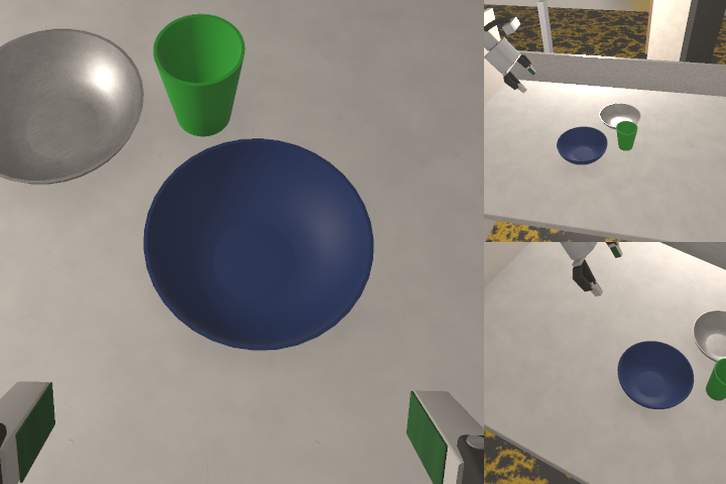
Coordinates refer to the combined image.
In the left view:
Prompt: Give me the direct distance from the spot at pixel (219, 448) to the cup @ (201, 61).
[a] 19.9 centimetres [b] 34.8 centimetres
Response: b

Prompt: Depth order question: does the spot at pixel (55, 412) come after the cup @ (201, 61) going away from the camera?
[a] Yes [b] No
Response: b

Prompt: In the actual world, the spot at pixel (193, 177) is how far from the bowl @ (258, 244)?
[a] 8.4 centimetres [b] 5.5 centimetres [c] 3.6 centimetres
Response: a

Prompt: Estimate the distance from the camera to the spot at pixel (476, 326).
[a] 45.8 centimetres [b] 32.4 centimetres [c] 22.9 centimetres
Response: a

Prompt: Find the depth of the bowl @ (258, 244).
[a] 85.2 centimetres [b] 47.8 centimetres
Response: b

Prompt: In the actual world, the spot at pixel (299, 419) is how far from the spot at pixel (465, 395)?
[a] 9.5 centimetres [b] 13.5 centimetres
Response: b

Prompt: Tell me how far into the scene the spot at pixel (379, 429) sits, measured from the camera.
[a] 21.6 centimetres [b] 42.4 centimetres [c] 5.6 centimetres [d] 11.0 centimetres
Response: b

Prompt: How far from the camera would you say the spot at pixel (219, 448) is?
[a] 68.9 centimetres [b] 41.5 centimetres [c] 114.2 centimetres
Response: b

